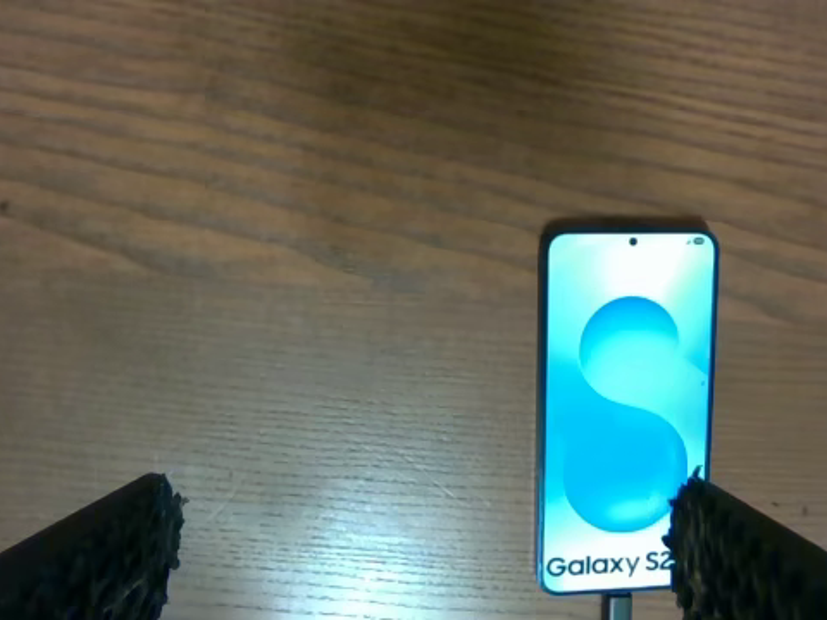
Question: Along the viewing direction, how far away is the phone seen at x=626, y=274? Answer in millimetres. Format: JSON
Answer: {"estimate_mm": 229}

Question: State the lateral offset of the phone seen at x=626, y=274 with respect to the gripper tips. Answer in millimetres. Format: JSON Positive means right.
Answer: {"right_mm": 81}

